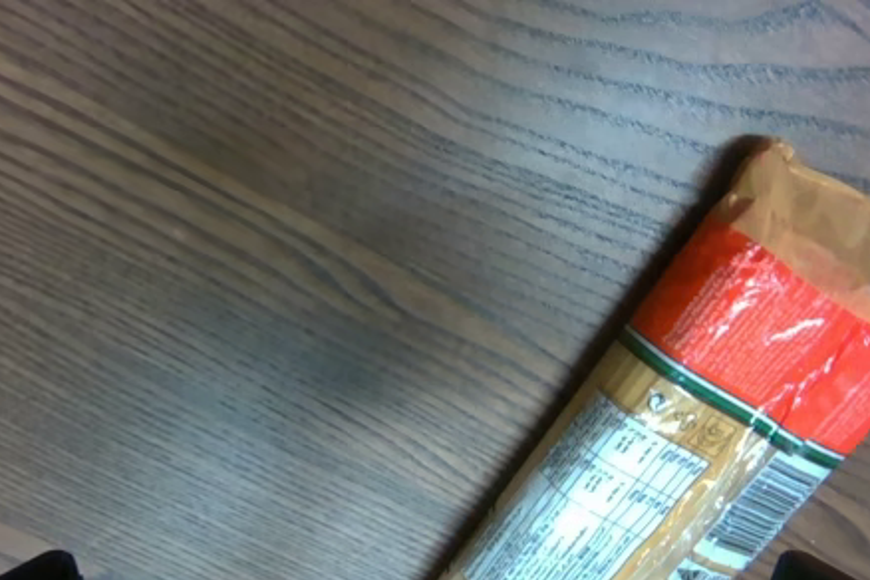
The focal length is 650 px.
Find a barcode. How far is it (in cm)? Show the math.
Location: (783, 485)
Edge pixels: (717, 562), (804, 460)
Size in pixels = √((804 - 717)² + (562 - 460)²) = 134 px
Real size ≈ 4.3 cm
Depth = focal length · real size / size in pixels = 650 · 4.3 / 134 = 20.9 cm
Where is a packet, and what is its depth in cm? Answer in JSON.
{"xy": [819, 308], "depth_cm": 17.8}
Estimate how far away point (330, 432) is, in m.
0.231
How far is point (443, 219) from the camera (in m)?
0.205
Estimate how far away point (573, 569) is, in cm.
21.2
